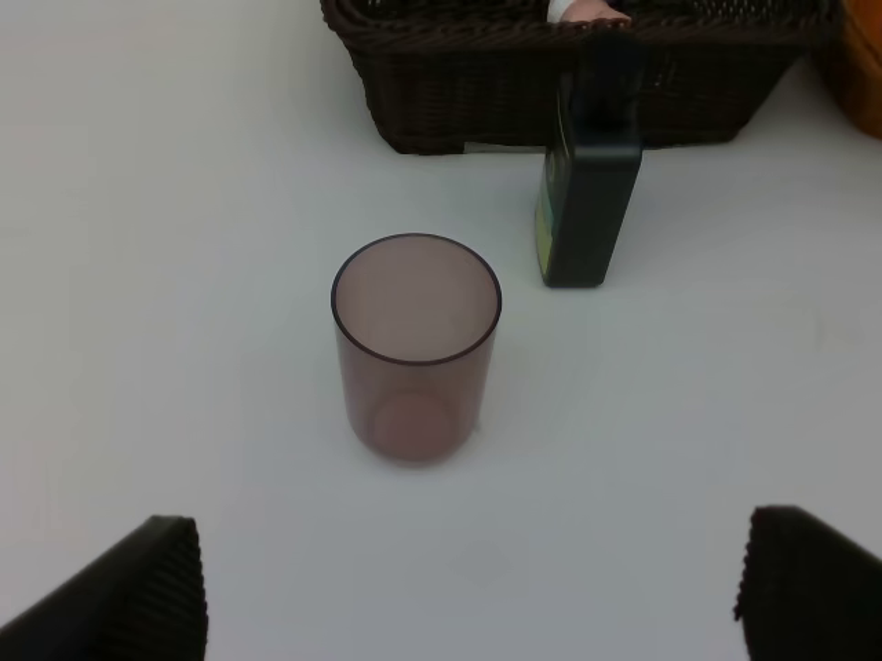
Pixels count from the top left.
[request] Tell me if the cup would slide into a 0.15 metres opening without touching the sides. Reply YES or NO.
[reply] YES
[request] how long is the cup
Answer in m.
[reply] 0.108 metres
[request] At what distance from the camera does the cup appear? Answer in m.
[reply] 0.411 metres
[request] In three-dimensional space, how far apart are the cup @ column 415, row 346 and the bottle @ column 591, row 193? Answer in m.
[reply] 0.113 metres
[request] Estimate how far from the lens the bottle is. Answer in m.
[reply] 0.406 metres
